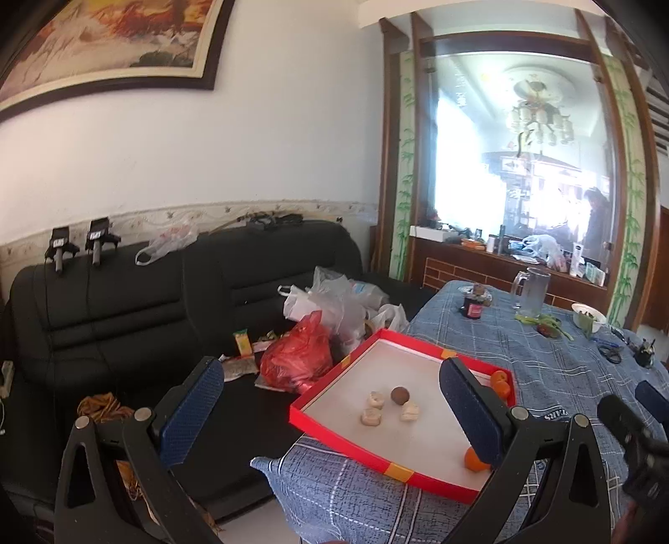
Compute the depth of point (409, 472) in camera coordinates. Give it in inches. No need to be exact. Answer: 7
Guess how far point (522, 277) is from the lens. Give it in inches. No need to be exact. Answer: 23
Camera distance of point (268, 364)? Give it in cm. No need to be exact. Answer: 72
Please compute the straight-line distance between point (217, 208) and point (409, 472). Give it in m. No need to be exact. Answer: 1.23
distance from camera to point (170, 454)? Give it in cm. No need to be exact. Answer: 5
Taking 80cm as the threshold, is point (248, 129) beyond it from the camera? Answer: Yep
